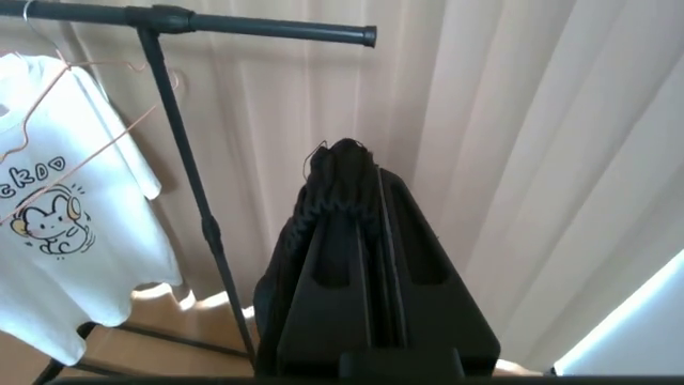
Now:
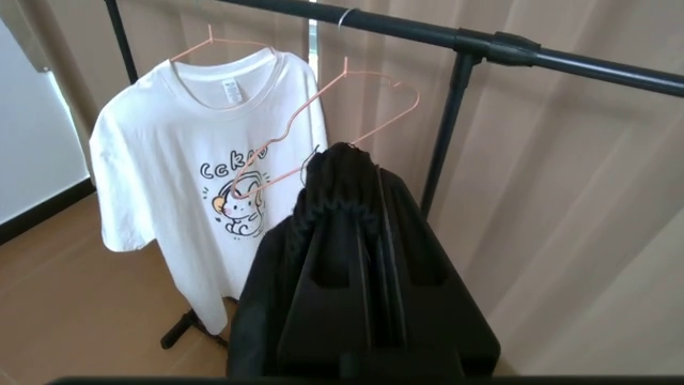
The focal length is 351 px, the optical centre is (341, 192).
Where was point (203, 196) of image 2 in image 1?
out of view
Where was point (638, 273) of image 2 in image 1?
[424, 195]
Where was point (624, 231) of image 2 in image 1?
[402, 163]
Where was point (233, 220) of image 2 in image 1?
[46, 240]
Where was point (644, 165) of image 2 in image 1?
[391, 103]
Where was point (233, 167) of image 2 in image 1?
[19, 185]
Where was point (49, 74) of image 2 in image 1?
out of view
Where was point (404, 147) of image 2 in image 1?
[209, 130]
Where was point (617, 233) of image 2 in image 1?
[398, 166]
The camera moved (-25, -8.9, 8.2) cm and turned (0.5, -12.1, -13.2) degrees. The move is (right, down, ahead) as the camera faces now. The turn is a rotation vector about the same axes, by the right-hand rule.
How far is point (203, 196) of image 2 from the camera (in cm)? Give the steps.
Same point in image 1: out of view, so can't triangulate
Depth ≈ 79.8 cm
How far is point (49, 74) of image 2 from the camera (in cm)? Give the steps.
Same point in image 1: out of view, so can't triangulate
Depth ≈ 147.5 cm
